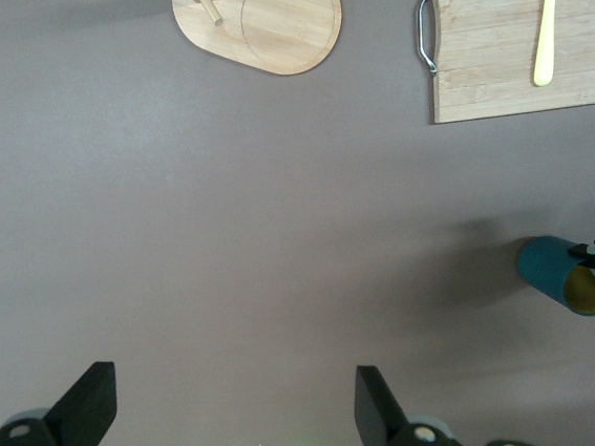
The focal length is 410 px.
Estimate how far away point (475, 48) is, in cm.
51.3
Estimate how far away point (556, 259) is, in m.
0.511
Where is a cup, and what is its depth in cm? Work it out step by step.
Position in the image: (555, 274)
Edge pixels: (548, 296), (573, 256)
Apparent size = sqrt((573 - 548)**2 + (296 - 256)**2) = 47 px
Actual size ~ 5.9 cm
Depth = focal length * actual size / apparent size = 410 * 5.9 / 47 = 51.5 cm
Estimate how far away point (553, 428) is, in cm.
65.6
